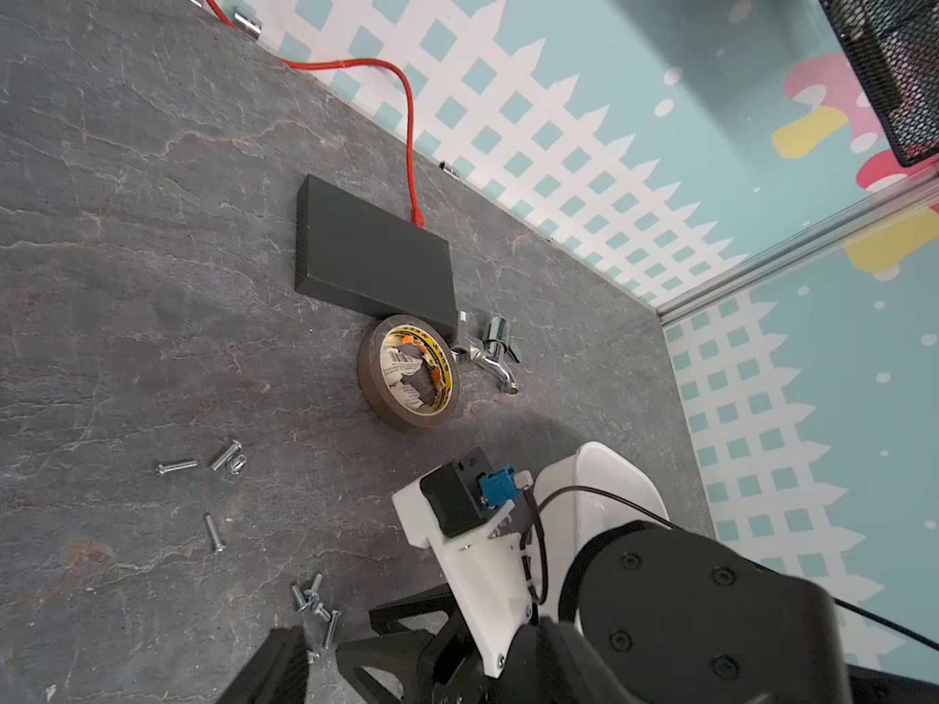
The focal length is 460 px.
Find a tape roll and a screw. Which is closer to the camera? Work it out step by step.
Tape roll: at (402, 347), depth: about 41.9 cm
Screw: at (725, 666), depth: about 13.7 cm
Depths: 13.7 < 41.9
Closer to the camera: screw
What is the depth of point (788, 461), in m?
0.705
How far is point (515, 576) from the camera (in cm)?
22.8
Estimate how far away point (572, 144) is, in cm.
60.1
